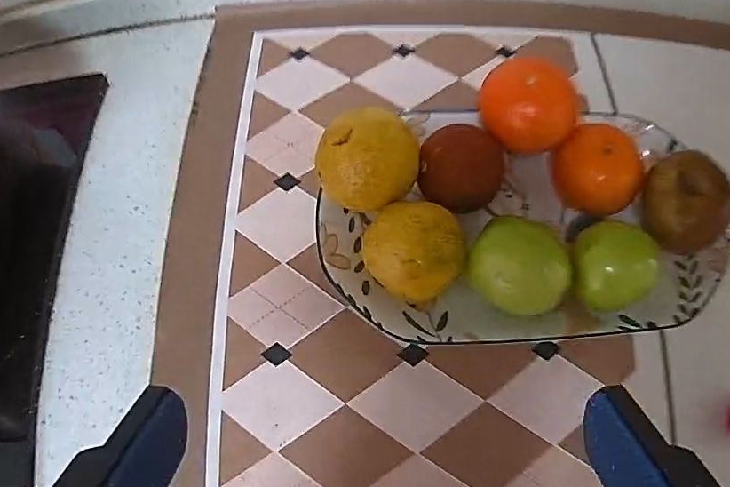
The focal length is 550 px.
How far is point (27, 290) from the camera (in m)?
0.34
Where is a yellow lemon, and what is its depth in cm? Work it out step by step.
Location: (366, 157)
Edges: (367, 107), (367, 211)
Size in pixels = 211 − 107 = 104 px
Actual size ≈ 6.0 cm
Distance = focal length × actual size / size in pixels = 550 × 6.0 / 104 = 31.7 cm
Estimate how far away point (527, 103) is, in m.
0.32
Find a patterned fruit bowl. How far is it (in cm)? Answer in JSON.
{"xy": [459, 317], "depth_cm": 32.2}
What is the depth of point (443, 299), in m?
0.33
